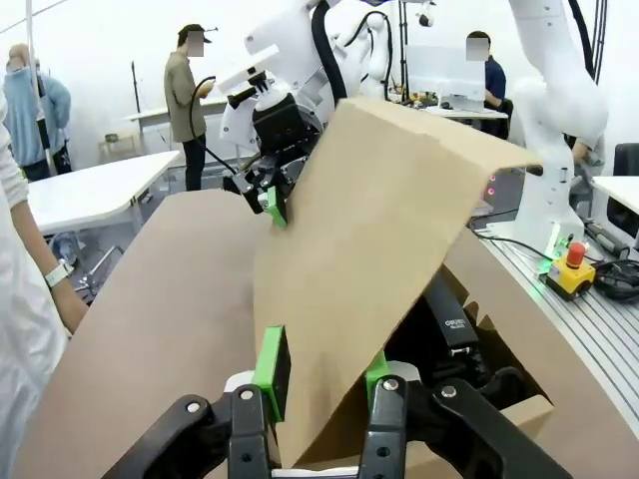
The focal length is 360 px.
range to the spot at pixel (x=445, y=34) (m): 2.608
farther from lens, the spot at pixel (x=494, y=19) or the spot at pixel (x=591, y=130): spot at pixel (x=494, y=19)
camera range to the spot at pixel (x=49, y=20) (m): 2.534
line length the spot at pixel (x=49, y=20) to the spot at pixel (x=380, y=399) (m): 4.527
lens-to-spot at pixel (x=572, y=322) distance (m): 0.532
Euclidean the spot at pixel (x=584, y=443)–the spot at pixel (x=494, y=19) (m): 3.610
